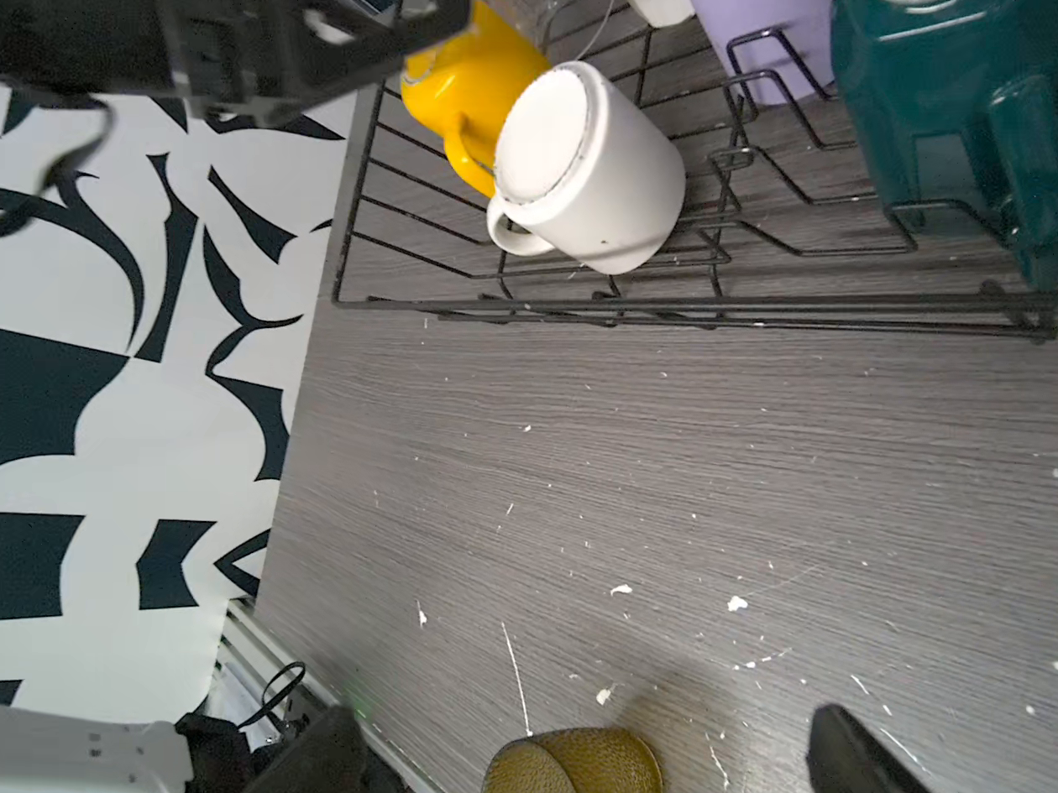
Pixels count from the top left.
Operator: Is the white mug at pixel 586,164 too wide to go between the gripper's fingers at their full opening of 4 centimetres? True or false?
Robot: True
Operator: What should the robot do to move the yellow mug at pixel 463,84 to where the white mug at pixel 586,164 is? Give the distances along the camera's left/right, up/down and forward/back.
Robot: Right: 7.4 centimetres, down: 7.2 centimetres and back: 6.6 centimetres
